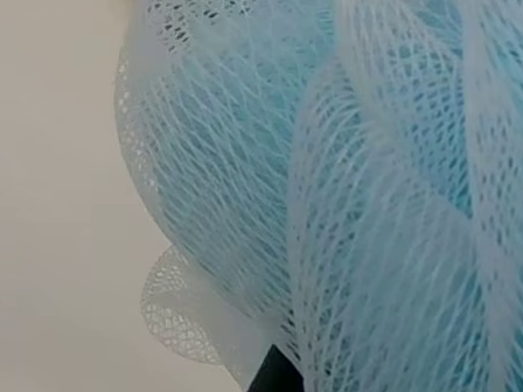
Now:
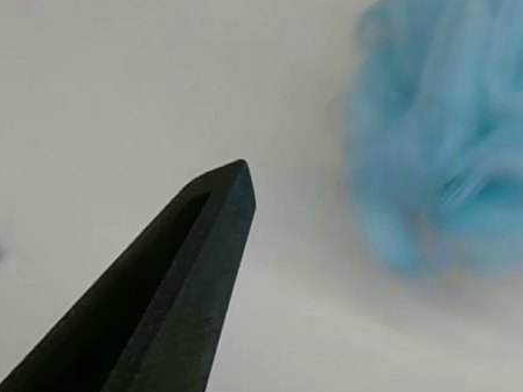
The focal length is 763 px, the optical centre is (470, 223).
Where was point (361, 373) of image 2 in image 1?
out of view
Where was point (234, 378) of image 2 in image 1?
out of view
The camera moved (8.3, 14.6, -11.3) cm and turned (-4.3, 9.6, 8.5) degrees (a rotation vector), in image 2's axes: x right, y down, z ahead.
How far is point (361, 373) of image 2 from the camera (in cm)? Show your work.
Match in image 1: out of view, so can't triangulate
Depth ~ 36.6 cm
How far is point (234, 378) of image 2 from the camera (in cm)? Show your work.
Match in image 1: out of view, so can't triangulate
Depth ~ 35.4 cm
